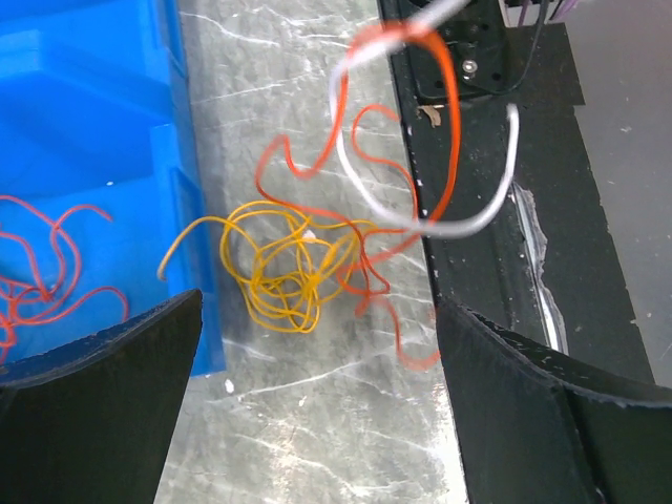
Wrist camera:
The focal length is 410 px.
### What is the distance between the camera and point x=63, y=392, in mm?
74 mm

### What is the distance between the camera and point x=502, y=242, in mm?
263 mm

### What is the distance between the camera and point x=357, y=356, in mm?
255 mm

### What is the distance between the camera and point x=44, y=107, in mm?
201 mm

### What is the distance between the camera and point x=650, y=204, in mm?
262 mm

